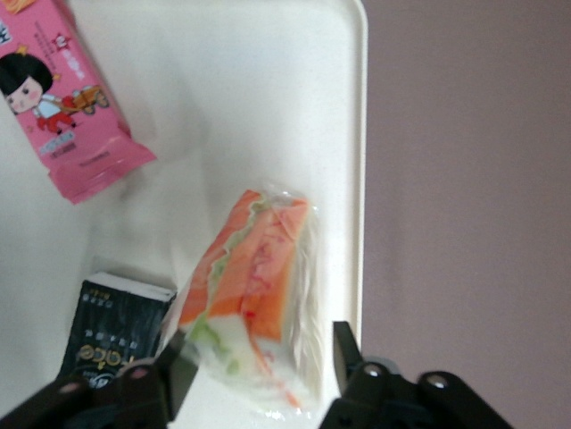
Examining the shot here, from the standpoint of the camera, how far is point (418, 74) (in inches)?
9.07

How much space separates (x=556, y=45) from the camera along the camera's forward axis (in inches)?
9.22

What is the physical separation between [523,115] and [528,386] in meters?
0.20

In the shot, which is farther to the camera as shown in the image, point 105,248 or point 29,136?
point 105,248

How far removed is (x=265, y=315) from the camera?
5.08 inches

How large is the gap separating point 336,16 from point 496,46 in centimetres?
11.2

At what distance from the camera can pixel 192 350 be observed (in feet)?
0.42

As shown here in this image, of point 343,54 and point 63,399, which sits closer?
point 63,399

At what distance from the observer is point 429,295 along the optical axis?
0.797 feet

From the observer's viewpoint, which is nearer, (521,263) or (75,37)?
(75,37)

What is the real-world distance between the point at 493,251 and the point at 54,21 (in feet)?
1.01

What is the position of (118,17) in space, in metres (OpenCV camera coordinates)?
(-0.108, -0.125, 0.215)

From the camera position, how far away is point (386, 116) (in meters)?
0.23

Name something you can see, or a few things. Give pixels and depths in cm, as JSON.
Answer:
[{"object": "smooth matt plastic tray", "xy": [343, 107], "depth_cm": 22.8}, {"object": "sandwich", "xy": [254, 294], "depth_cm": 13.2}, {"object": "shiny pink packet", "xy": [67, 97], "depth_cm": 18.4}]

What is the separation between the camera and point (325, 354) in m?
0.24

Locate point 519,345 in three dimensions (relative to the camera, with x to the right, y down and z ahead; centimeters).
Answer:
(16.9, 9.6, 25.0)

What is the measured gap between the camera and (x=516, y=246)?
244 mm

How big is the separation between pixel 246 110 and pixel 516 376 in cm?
27.3
